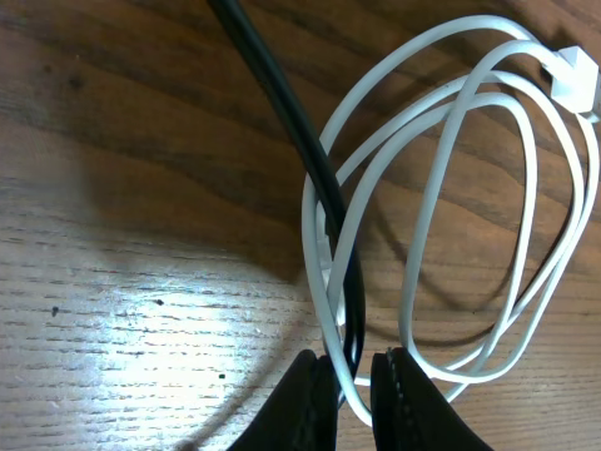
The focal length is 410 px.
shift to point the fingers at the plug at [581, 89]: 6.5 centimeters to the right, then 5.7 centimeters up
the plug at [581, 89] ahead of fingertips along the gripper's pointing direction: 4.7 centimeters
